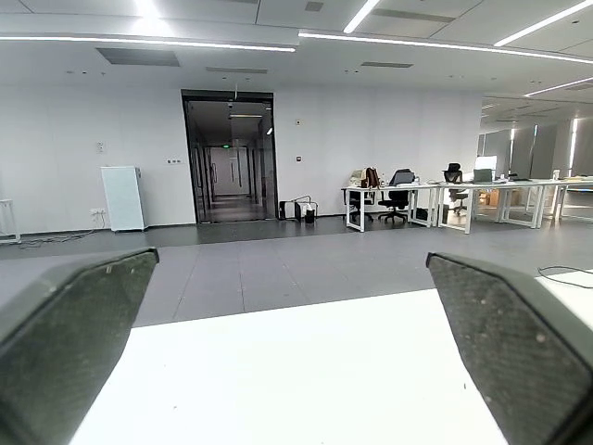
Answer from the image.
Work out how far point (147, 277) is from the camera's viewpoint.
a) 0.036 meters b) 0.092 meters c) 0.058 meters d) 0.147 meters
b)
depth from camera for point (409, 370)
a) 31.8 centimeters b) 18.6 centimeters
a)
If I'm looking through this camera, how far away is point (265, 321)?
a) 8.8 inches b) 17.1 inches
b)
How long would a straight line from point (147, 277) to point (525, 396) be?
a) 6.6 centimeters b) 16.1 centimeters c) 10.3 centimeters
c)
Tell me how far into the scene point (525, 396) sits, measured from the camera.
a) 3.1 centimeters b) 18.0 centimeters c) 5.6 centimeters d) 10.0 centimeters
c)
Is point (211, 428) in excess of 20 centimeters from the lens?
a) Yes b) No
a)
